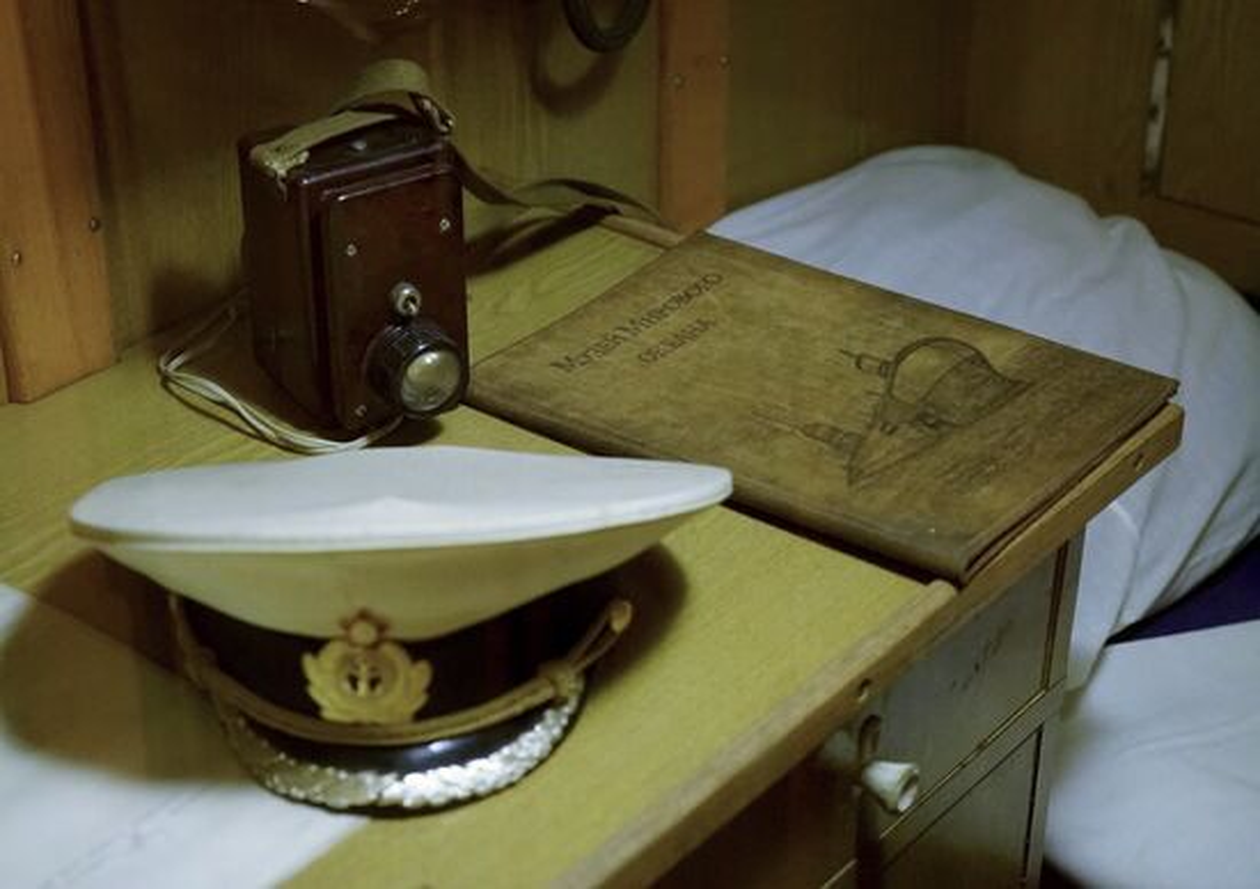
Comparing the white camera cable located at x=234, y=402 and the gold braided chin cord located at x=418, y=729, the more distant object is the white camera cable.
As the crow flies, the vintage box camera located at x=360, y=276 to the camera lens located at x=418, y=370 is 0.06 m.
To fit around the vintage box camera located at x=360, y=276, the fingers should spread 0.11 m.
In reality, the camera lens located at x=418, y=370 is 0.05 m wide.
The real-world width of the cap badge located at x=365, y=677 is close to 0.06 m.
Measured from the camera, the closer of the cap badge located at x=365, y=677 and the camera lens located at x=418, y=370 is the cap badge.
